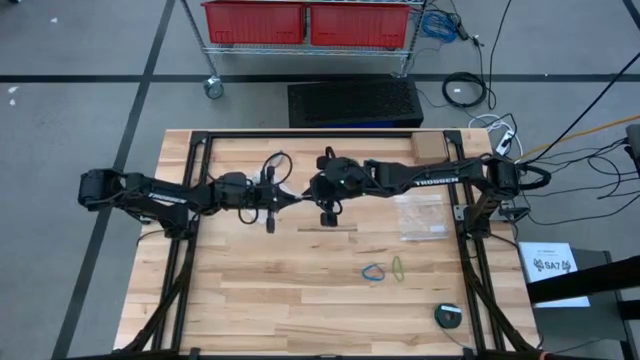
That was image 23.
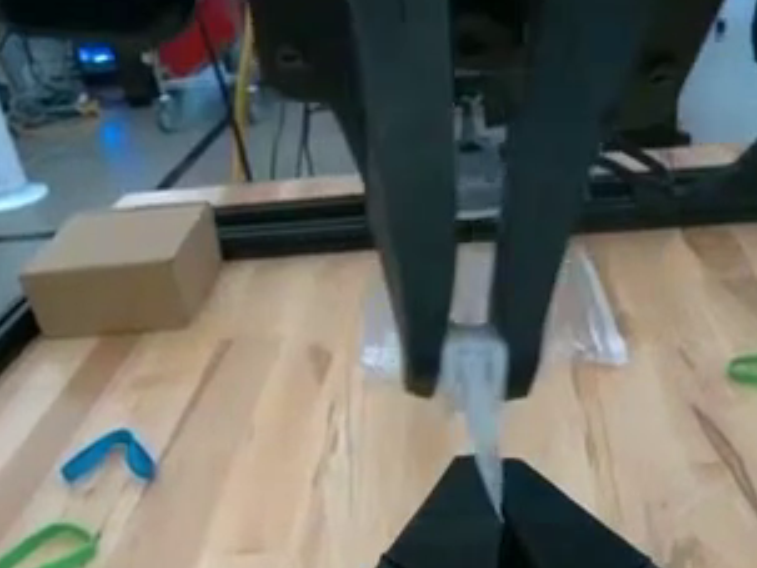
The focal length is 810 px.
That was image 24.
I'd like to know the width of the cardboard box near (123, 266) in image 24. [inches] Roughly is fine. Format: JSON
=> {"result_in": 5}
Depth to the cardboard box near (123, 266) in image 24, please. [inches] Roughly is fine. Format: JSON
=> {"result_in": 21}
